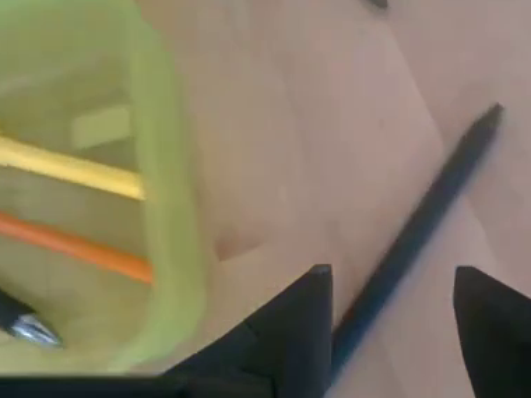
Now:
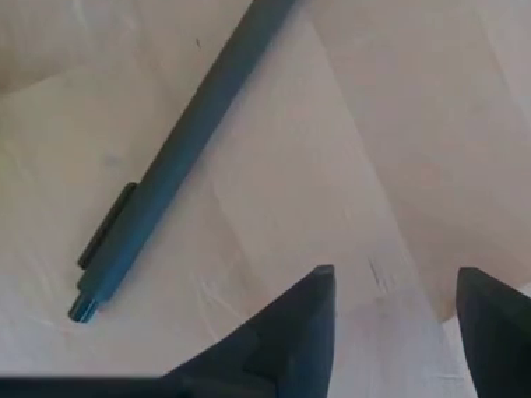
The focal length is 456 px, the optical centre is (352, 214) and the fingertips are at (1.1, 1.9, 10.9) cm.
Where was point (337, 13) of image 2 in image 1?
[494, 201]
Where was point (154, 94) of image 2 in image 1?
[340, 266]
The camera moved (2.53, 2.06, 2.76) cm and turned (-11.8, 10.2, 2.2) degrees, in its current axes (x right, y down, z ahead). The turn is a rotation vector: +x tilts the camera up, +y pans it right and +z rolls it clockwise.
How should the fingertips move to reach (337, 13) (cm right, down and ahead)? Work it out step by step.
Match in image 1: (494, 201)
Lens distortion: small
Without the rotation = (494, 201) rotated by (11.8, -10.2, -2.2) degrees = (409, 103)
Shift in y = 103 - 13 = 90 px
Pixels from centre = 103 - 214 = -111 px
Depth = (focal length × move down - pixels from centre × move ahead) / shift = (456 × 2.06 - (-111) × 2.76) / 90 = (939.36 - (-306.36)) / 90 = 1245.72 / 90 = 13.8 cm
Right of the camera = (x - centre x) × depth / focal length = (337 - 352) × 13.8 / 456 = -0.5 cm
Down from the camera = (y - centre y) × depth / focal length = (13 - 214) × 13.8 / 456 = -6.1 cm
From the fingertips = (right, down, depth) - fingertips = (-0.5, -6.1, 13.8) - (1.1, 1.9, 10.9) = (-1.6, -8.0, 2.9) cm
Between the fingers? no
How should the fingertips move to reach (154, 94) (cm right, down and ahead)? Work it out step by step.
Match in image 1: (340, 266)
Lens distortion: small
Without the rotation = (340, 266) rotated by (11.8, -10.2, -2.2) degrees = (258, 174)
Shift in x = 258 - 154 = 104 px
Pixels from centre = 258 - 352 = -94 px
Depth = (focal length × move right - pixels from centre × move ahead) / shift = (456 × 2.53 - (-94) × 2.76) / 104 = (1153.68 - (-259.44)) / 104 = 1413.12 / 104 = 13.6 cm
Right of the camera = (x - centre x) × depth / focal length = (154 - 352) × 13.6 / 456 = -5.9 cm
Down from the camera = (y - centre y) × depth / focal length = (94 - 214) × 13.6 / 456 = -3.6 cm
From the fingertips = (right, down, depth) - fingertips = (-5.9, -3.6, 13.6) - (1.1, 1.9, 10.9) = (-7.0, -5.5, 2.7) cm
Between the fingers? no
